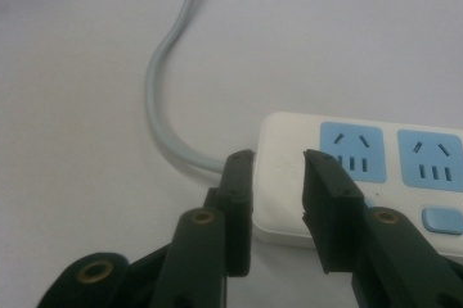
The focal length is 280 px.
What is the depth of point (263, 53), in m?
0.224
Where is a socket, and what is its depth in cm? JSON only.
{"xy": [434, 162], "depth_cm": 14.5}
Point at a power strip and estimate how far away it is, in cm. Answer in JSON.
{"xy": [444, 175], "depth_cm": 14.1}
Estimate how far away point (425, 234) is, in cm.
12.9
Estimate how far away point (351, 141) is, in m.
0.152
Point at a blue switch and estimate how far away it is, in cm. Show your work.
Pixel: (443, 220)
Endpoints: (442, 233), (445, 207)
Size in the image = √((445 - 442)² + (233 - 207)²) = 26 px
Physical size ≈ 1.2 cm
Depth = focal length · physical size / size in the image = 280 · 1.2 / 26 = 12.9 cm
